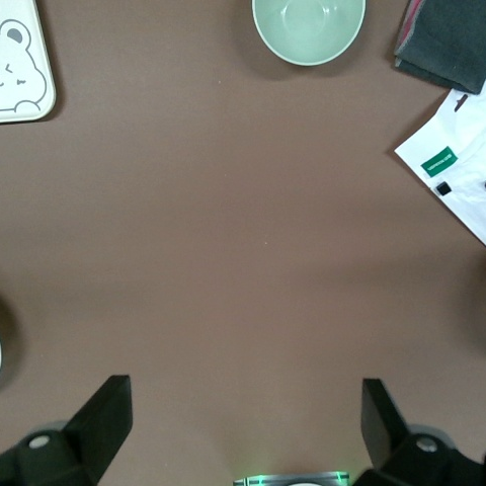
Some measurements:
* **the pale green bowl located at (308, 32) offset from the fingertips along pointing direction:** 33 centimetres
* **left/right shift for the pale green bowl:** right by 5 centimetres
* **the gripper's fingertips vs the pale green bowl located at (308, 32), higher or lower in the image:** lower
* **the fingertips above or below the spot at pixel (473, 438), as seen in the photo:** above
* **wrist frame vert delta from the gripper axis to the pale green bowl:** up by 27 centimetres
